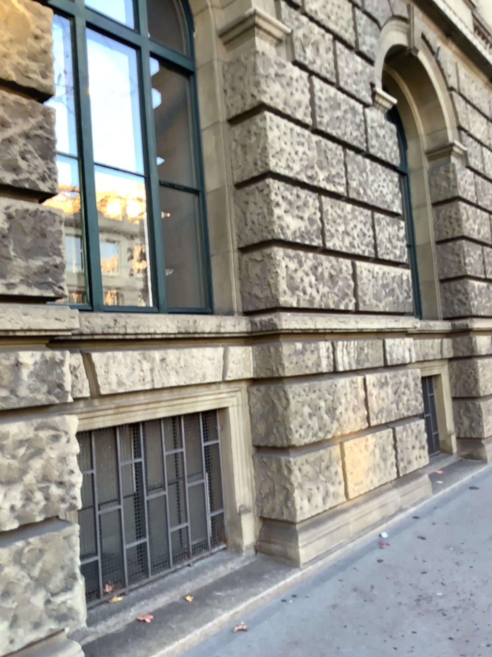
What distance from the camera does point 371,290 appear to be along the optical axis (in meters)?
4.89

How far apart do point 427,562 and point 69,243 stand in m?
3.17

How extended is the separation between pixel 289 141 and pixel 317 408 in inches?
82.5

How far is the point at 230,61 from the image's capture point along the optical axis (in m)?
4.21

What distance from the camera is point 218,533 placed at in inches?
158

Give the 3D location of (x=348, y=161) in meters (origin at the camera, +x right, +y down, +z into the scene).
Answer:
(0.93, -1.44, 4.87)

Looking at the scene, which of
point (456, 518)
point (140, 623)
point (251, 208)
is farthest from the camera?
point (456, 518)

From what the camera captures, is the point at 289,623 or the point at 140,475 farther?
the point at 140,475

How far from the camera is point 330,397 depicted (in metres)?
4.30

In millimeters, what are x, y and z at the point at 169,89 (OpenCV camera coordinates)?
(-641, -1954, 4566)

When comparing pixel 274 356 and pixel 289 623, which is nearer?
pixel 289 623

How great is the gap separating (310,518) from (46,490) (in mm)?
2244

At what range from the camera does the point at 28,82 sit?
2576 millimetres

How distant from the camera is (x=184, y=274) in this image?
4844 millimetres

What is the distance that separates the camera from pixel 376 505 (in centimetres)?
455

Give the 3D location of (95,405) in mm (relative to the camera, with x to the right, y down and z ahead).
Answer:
(-839, 470, 3021)

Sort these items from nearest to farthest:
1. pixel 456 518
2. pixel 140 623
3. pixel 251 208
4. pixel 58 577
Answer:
1. pixel 58 577
2. pixel 140 623
3. pixel 251 208
4. pixel 456 518

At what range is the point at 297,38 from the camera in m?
4.48

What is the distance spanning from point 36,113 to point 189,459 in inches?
94.3

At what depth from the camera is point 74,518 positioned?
2.53m

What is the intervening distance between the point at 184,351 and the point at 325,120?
8.02 ft

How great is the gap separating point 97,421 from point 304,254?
2.08 metres

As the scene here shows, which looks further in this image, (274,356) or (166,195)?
(166,195)
